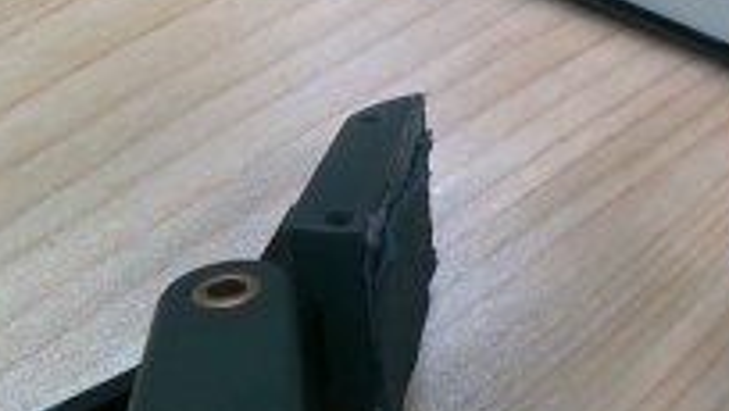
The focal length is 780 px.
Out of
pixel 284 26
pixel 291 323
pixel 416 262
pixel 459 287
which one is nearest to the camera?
pixel 291 323

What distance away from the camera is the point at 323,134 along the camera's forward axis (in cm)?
12.2

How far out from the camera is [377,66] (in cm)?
12.8

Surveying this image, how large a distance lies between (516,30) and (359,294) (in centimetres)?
7.7

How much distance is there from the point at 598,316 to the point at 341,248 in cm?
5.3

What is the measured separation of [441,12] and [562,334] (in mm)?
60

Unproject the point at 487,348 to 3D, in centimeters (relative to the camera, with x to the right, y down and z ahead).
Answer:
(1.7, 1.9, 10.6)

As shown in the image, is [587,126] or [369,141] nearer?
[369,141]

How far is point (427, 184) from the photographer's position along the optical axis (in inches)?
3.56

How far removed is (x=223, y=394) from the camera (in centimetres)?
6.0

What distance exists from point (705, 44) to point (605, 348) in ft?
0.203

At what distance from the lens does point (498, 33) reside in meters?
0.132

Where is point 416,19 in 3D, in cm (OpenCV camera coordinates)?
(0.9, -3.2, 13.3)

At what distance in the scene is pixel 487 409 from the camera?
102 mm

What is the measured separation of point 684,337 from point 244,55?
81mm

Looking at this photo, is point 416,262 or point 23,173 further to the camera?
point 23,173

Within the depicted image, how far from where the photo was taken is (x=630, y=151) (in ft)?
0.397

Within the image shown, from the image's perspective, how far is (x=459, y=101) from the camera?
0.410ft

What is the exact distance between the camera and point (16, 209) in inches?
4.53

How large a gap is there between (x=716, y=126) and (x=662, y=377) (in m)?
0.046

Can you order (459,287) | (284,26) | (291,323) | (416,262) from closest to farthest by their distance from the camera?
(291,323)
(416,262)
(459,287)
(284,26)

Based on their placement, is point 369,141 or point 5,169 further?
point 5,169

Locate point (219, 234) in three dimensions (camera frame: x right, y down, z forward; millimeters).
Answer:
(-19, 4, 114)
